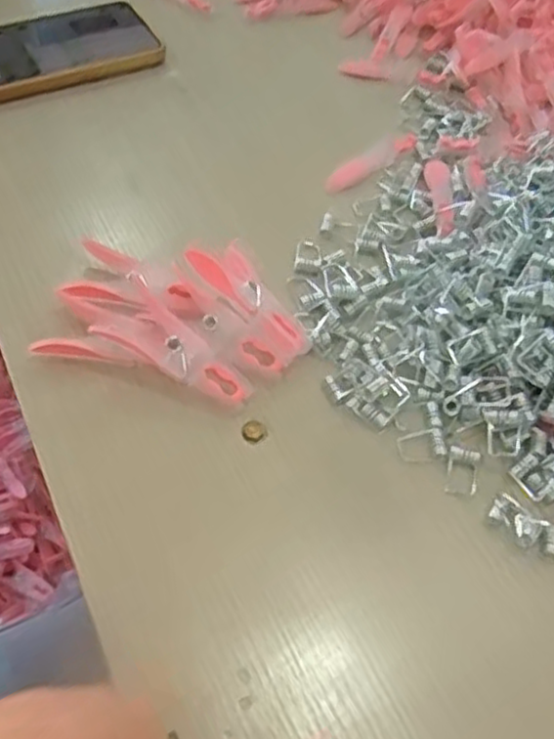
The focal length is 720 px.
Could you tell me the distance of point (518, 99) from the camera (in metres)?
0.487

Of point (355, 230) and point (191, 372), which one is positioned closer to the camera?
point (191, 372)

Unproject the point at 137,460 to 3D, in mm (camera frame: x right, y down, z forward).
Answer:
(-63, 41, 323)

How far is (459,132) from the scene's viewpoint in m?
0.468

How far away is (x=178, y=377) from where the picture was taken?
13.28 inches

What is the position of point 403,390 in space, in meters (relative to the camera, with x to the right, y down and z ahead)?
(0.061, 0.010, 0.354)

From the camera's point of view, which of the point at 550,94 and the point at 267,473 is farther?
the point at 550,94

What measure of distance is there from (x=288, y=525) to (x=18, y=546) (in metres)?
0.530

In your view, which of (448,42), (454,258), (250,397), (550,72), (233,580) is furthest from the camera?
(448,42)

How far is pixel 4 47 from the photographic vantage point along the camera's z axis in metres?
0.477

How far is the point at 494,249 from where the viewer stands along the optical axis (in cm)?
37.9

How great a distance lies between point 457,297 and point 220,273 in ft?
0.402

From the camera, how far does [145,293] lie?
36.2cm

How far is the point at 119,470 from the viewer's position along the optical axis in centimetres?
31.9

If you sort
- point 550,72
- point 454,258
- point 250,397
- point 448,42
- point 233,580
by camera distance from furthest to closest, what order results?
point 448,42, point 550,72, point 454,258, point 250,397, point 233,580

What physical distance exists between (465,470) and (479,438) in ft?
0.056

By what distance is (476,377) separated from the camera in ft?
1.149

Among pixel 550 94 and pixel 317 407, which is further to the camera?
pixel 550 94

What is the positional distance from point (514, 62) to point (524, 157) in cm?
11.2

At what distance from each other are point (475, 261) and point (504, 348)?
0.055 metres

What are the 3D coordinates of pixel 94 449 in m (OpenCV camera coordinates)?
(-0.082, 0.035, 0.322)

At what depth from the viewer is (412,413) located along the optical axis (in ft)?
1.150

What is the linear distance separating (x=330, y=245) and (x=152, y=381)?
0.448 ft
